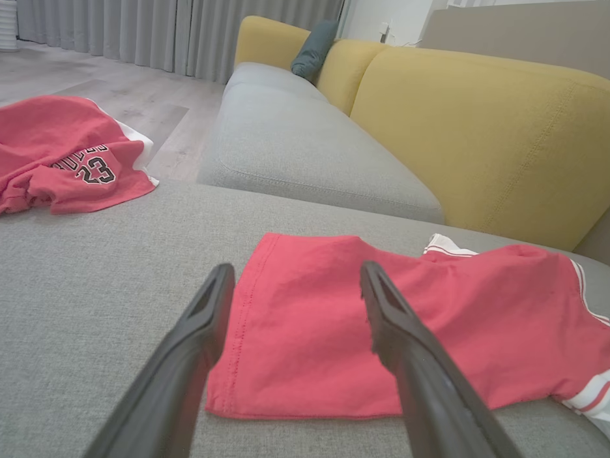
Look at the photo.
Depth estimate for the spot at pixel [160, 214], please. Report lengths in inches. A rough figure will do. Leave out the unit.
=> 13
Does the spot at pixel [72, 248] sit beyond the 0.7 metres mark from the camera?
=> No.
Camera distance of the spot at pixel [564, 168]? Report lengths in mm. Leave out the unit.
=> 645
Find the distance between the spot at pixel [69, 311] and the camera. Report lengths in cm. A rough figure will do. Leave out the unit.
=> 21
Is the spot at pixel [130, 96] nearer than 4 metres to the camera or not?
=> Yes.
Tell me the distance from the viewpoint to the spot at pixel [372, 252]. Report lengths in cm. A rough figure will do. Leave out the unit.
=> 30
